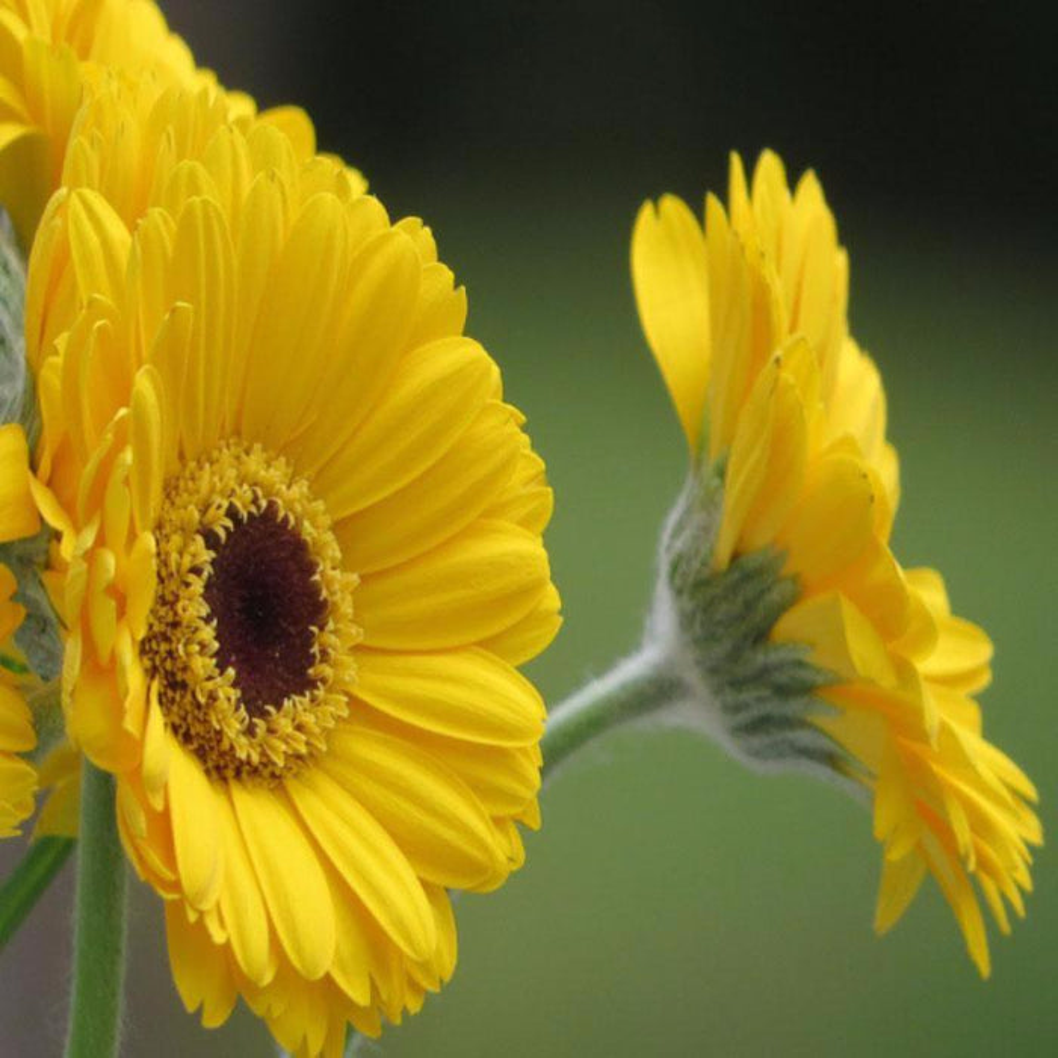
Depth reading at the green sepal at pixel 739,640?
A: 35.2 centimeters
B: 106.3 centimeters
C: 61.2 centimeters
A: 35.2 centimeters
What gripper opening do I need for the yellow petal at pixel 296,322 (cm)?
0.7 centimeters.
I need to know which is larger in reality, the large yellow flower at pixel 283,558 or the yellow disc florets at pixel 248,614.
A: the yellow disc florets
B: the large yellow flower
B: the large yellow flower
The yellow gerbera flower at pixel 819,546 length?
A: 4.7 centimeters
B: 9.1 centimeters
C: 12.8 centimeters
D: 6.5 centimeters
B: 9.1 centimeters
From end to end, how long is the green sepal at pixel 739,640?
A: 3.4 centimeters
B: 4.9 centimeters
A: 3.4 centimeters
